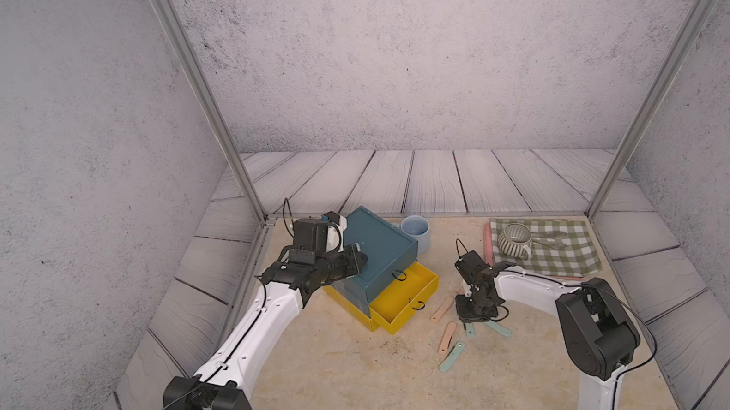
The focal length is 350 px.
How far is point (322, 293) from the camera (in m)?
1.016
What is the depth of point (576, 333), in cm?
51.6
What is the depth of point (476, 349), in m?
0.917
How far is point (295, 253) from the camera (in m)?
0.632
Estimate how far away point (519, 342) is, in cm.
93.0
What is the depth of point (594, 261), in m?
1.049
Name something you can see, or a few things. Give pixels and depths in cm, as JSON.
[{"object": "yellow middle drawer", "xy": [402, 305], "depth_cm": 84.3}, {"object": "pink fruit knife", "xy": [449, 330], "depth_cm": 94.1}, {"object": "striped ceramic cup", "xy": [515, 239], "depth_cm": 114.4}, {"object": "teal and yellow drawer cabinet", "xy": [383, 294], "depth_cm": 86.7}, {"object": "mint fruit knife", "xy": [461, 346], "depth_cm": 91.5}, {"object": "green checkered cloth", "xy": [561, 246], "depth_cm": 111.2}]
